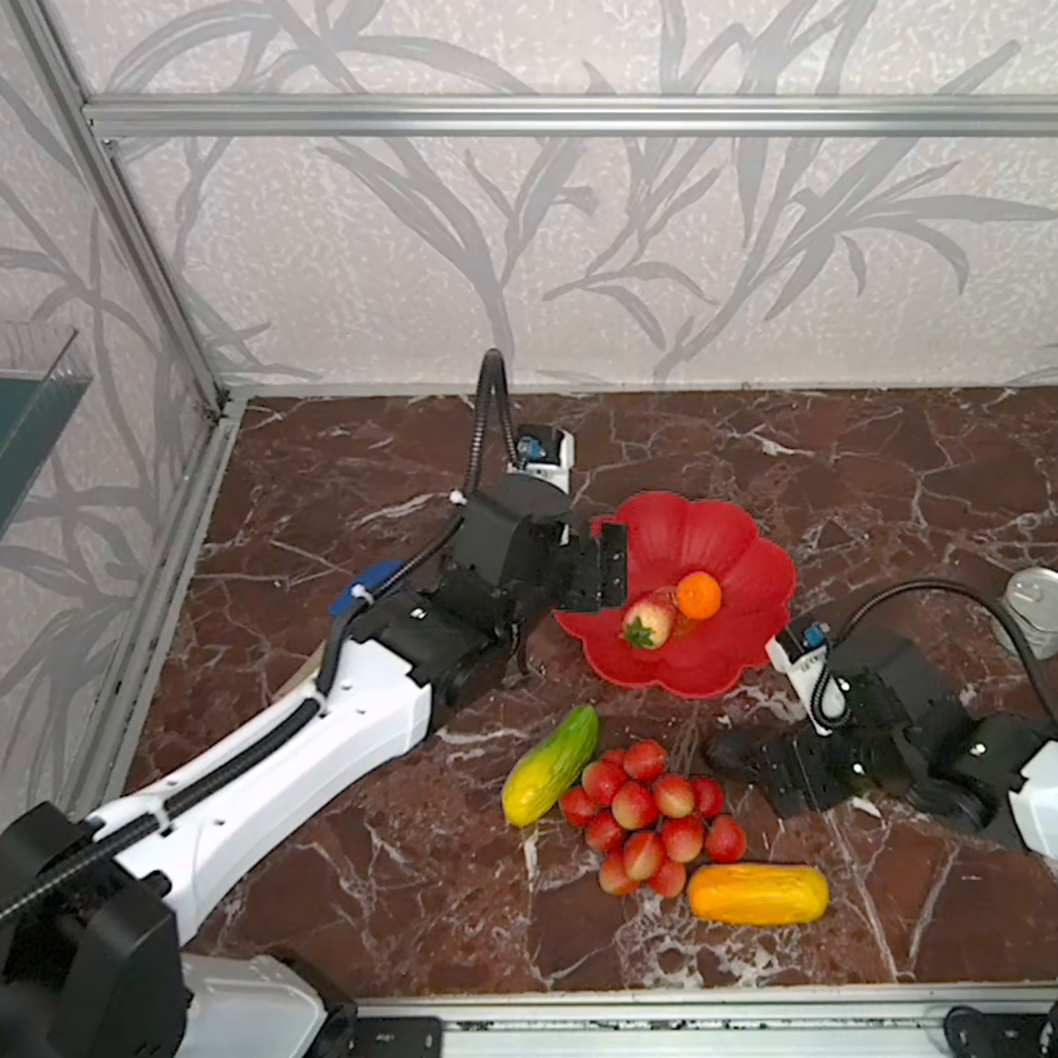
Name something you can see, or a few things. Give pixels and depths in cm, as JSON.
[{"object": "red fake grape bunch", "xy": [641, 825], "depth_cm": 82.7}]
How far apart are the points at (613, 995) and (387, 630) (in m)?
0.427
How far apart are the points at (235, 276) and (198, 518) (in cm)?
29.3
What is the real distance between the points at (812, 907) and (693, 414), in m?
0.611
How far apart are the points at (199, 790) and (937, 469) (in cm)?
93.5
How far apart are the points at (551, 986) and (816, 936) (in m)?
0.231
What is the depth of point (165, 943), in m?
0.417
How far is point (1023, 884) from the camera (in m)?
0.852
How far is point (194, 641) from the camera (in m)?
1.009
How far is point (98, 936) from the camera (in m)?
0.405
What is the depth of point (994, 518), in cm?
111.6
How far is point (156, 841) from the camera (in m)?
0.439
